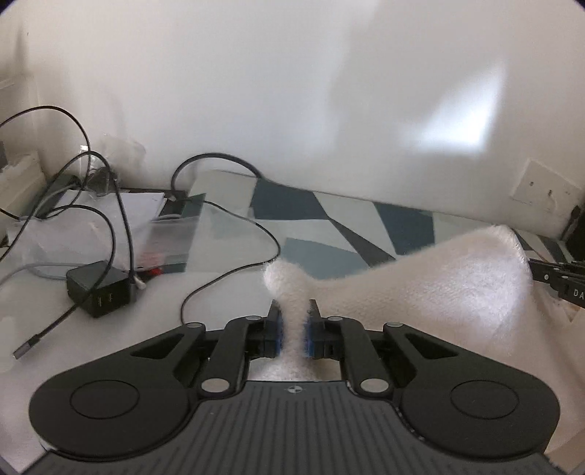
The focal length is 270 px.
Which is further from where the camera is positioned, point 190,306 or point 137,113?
point 137,113

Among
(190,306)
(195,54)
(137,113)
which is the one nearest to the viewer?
(190,306)

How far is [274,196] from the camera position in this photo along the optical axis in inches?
15.30

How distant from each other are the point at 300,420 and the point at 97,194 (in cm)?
43.4

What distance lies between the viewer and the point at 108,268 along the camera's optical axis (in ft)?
0.78

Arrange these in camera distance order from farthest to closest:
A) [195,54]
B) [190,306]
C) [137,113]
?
[137,113] → [195,54] → [190,306]

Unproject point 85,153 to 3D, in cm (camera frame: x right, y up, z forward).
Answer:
(-33.9, 14.1, 33.1)

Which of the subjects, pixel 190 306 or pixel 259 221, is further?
pixel 259 221

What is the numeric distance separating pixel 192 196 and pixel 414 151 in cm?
33.4

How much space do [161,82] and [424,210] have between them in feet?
1.51

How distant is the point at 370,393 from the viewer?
0.06 metres

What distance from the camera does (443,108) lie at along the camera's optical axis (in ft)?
1.07

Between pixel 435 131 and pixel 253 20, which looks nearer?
pixel 253 20

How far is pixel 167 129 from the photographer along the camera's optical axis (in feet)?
1.15

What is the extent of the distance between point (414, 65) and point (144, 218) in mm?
421

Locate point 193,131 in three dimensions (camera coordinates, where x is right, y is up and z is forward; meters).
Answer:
(-0.145, 0.157, 0.355)

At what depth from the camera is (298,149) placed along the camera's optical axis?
38.0 cm

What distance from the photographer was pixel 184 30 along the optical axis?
25.7 cm

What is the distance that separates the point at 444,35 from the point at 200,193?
1.369 feet

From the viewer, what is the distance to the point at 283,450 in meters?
0.04

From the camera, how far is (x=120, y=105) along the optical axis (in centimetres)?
31.3

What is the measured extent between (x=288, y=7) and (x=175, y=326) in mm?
383

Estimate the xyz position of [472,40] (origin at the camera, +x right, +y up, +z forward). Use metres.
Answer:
(0.257, 0.288, 0.247)
